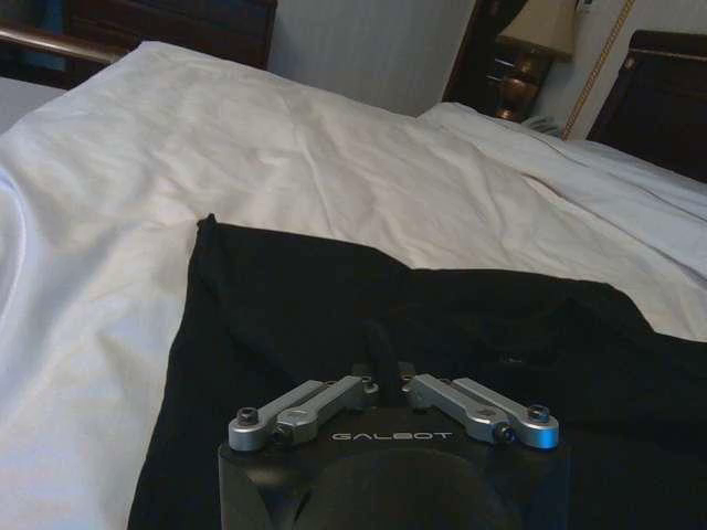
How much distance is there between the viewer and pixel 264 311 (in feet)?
1.058

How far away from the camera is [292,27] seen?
123.88 inches

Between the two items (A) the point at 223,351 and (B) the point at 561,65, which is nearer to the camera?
(A) the point at 223,351

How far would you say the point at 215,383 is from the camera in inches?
10.40

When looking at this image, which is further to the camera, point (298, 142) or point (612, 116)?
point (612, 116)

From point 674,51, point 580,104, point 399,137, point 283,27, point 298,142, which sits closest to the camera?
point 298,142

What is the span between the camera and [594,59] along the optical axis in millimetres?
2296

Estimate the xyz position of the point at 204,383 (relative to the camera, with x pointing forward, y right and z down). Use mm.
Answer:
(262, -91, 68)

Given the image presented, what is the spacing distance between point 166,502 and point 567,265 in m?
0.635

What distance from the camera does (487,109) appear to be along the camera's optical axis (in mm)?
3457

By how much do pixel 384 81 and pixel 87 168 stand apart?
11.191 ft

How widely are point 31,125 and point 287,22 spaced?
3.027 m

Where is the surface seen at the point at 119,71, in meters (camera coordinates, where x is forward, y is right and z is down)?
(0.982, -0.536, -0.455)

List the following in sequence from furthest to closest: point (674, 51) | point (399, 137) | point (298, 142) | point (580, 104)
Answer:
point (580, 104) > point (674, 51) > point (399, 137) > point (298, 142)

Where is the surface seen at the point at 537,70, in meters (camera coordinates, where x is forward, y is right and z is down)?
(2.478, 1.039, -1.152)

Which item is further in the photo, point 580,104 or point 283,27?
point 283,27

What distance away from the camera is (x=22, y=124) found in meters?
0.555

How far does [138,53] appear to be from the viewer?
1.219 m

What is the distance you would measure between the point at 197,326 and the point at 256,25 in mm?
2881

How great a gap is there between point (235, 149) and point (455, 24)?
3436 millimetres

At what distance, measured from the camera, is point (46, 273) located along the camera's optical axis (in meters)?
0.315

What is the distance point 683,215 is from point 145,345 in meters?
0.981

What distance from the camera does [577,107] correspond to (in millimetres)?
2378
